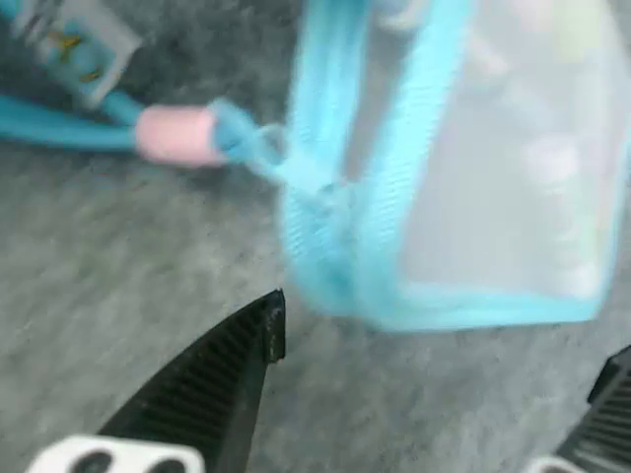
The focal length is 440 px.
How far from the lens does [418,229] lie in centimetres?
19.5

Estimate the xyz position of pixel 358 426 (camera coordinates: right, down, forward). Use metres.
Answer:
(0.014, 0.079, 0.186)

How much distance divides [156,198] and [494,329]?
0.17 metres

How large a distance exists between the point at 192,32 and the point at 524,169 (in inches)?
6.62

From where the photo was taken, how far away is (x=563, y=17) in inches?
9.53

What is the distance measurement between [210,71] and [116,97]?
1.33 inches

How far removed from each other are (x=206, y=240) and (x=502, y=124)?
15.4cm

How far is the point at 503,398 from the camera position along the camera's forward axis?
221 millimetres

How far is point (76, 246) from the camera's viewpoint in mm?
144

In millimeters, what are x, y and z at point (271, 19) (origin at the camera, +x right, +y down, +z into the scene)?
(-21, -84, 173)

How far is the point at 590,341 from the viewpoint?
0.25 m

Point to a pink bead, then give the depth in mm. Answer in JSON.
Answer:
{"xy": [175, 134], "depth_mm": 144}

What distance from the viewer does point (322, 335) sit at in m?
0.18

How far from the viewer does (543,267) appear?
234mm

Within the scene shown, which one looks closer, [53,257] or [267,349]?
[267,349]

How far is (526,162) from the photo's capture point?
0.23 m

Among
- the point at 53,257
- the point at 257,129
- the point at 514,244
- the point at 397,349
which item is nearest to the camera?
the point at 53,257

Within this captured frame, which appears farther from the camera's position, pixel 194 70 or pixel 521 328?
pixel 521 328
